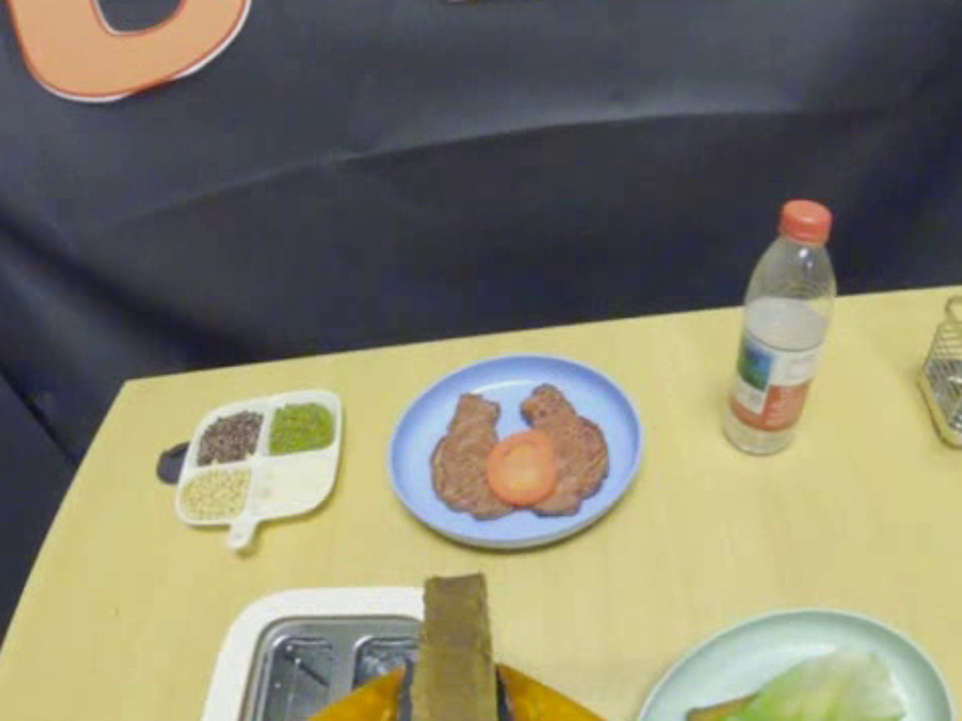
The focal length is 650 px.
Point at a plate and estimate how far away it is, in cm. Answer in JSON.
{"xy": [503, 379], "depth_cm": 59.4}
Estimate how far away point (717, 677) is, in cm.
35.0
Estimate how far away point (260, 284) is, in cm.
73.8
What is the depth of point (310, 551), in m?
0.496
